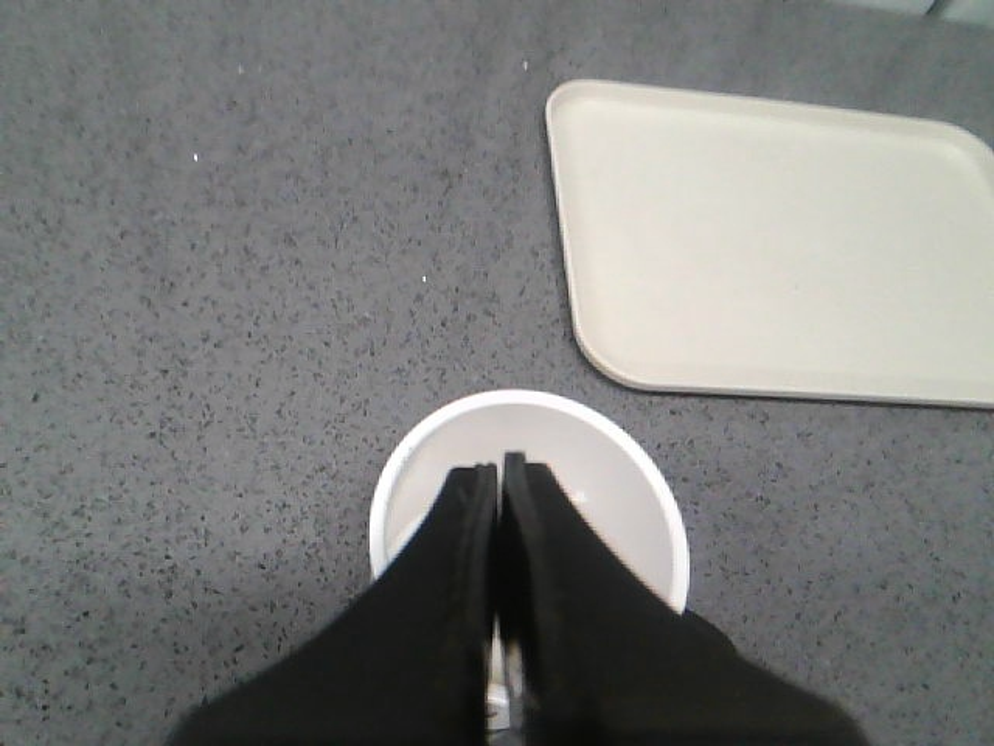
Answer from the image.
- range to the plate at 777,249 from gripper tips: 0.360 meters.
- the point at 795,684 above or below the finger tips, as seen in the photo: Below.
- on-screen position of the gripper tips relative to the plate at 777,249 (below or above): Below.
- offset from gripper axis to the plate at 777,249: 0.160 meters right, then 0.031 meters down.
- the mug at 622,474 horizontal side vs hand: Right.
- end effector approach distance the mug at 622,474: 0.121 meters.
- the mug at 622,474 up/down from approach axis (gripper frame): 0.057 meters down.
